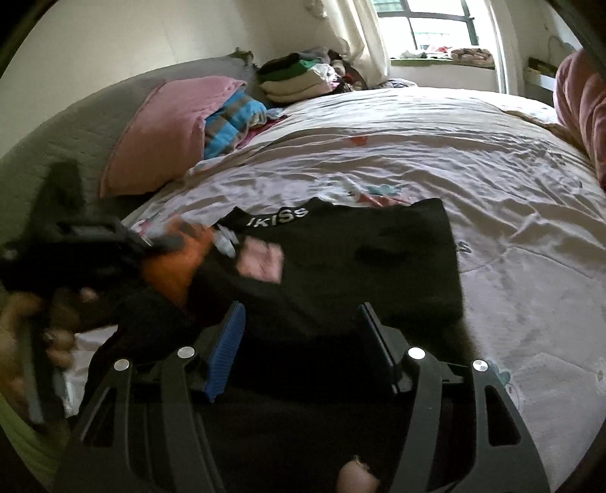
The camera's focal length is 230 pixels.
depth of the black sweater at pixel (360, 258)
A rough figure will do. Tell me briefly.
Its depth is about 23 cm.
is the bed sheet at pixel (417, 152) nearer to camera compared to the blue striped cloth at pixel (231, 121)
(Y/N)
Y.
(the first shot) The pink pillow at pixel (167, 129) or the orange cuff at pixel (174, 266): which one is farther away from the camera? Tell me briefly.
The pink pillow is the more distant one.
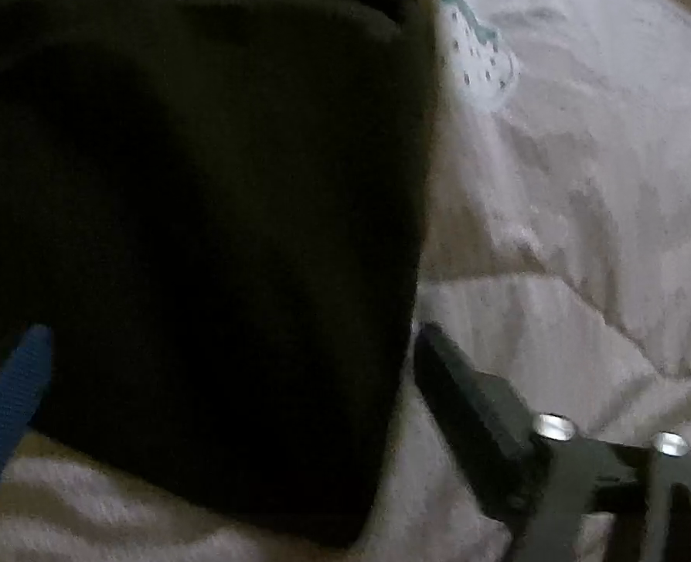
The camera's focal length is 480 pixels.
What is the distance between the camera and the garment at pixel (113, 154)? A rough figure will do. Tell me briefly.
Estimated at 15 cm.
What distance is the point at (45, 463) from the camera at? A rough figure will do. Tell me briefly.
Looks like 11 cm.
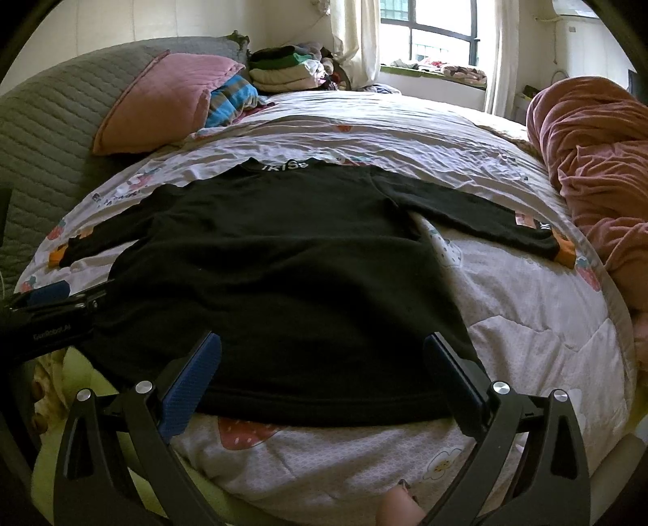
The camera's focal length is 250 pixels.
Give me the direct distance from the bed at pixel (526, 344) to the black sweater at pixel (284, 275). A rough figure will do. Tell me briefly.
Best guess: 25 cm.
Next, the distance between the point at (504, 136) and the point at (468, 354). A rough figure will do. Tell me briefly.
I'd say 109 cm.
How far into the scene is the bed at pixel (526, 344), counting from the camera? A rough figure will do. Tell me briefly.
About 17 cm.
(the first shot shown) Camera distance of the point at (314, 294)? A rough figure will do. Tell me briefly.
20 cm or so.
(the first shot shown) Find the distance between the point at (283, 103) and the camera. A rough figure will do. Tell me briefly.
Close to 153 cm.
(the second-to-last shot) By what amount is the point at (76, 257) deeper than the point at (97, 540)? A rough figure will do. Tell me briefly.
The point at (76, 257) is farther by 3 cm.
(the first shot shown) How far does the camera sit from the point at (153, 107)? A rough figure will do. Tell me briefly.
Approximately 65 cm.
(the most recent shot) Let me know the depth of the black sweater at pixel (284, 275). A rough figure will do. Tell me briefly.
Roughly 24 cm.
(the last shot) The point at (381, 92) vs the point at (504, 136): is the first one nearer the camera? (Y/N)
N.
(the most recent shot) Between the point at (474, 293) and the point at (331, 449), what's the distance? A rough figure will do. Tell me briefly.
Estimated: 20 cm.
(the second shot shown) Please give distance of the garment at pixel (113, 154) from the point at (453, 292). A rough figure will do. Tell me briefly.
Approximately 12 cm.
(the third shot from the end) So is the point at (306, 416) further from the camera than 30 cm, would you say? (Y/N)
N.
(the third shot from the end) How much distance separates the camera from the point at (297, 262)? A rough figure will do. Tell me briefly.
It's about 26 cm away.
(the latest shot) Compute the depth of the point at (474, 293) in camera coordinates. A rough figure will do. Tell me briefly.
22 cm, roughly.
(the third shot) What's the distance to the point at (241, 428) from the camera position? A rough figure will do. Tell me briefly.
Roughly 15 cm from the viewpoint.
